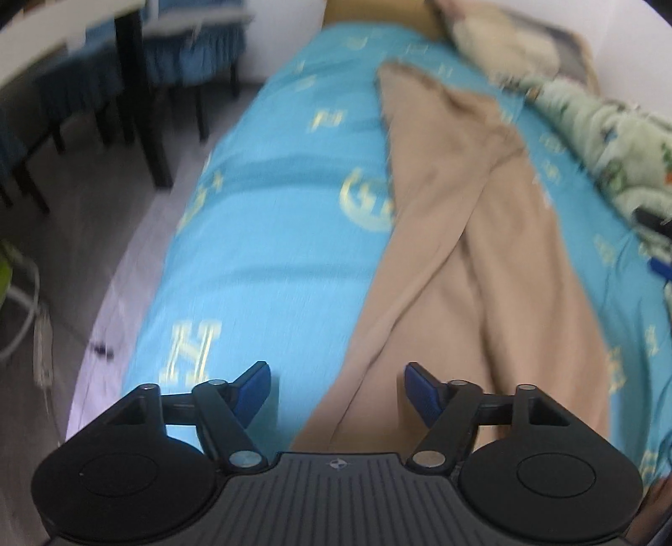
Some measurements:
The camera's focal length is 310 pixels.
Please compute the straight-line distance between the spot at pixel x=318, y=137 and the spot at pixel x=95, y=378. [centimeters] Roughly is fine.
My estimate is 69 cm.
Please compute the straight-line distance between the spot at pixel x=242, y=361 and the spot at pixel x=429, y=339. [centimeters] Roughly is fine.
My estimate is 13 cm.
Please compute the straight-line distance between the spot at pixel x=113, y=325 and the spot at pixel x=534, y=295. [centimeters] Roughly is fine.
My estimate is 80 cm.
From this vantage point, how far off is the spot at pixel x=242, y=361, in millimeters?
204 mm from the camera.
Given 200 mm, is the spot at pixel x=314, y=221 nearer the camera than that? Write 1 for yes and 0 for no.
0
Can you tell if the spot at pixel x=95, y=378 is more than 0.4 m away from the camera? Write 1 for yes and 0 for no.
1
